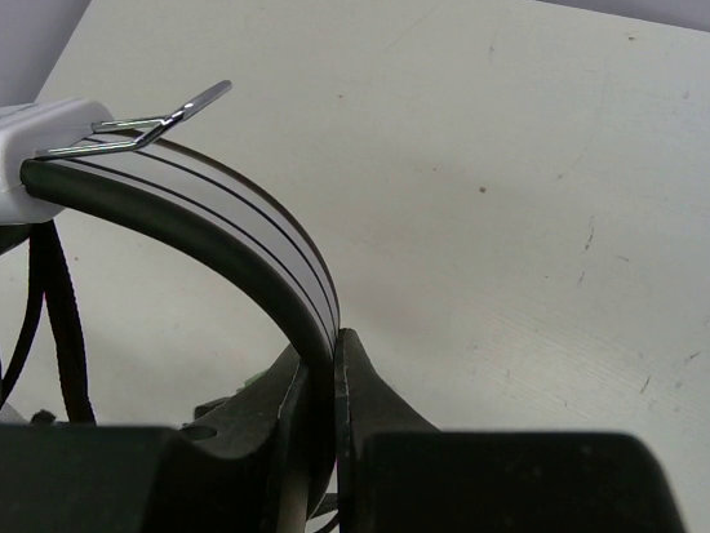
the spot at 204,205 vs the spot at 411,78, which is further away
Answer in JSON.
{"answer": "spot at 411,78"}
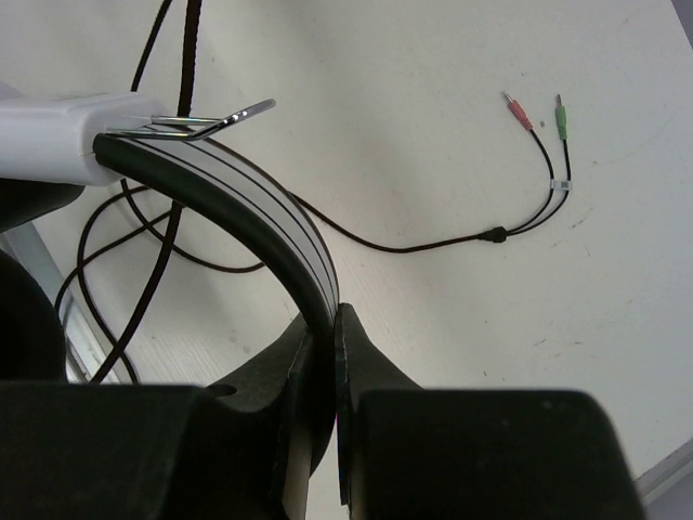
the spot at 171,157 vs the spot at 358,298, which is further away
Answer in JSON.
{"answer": "spot at 358,298"}
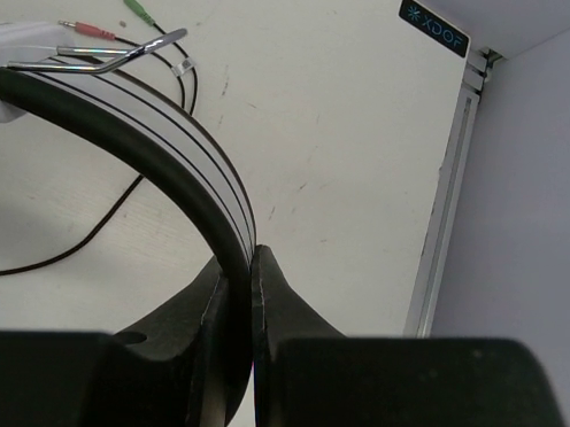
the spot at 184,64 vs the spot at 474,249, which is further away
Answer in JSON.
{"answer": "spot at 474,249"}
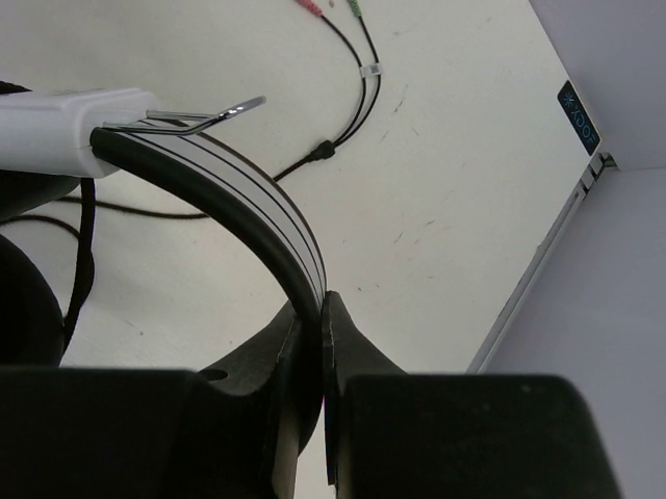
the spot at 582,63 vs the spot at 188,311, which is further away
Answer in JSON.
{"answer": "spot at 582,63"}
